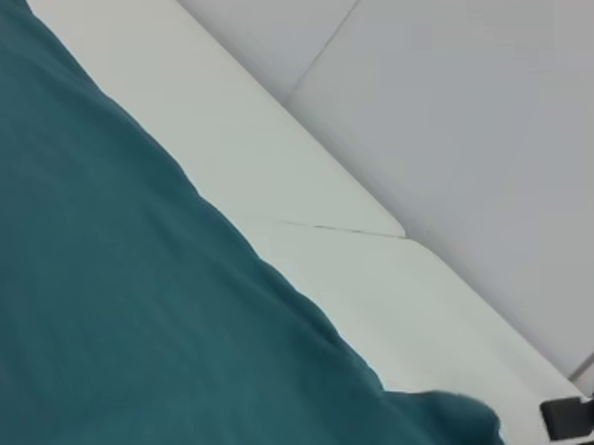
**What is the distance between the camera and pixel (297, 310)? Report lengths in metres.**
Around 0.579 metres.

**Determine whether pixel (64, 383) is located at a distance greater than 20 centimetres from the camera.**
Yes.

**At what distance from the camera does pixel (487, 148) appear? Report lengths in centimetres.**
The depth is 88.5 centimetres.

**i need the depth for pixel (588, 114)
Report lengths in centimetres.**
Roughly 83.7 centimetres.

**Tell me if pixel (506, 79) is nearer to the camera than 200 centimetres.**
Yes.

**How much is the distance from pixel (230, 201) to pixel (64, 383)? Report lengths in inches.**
Roughly 12.2 inches.

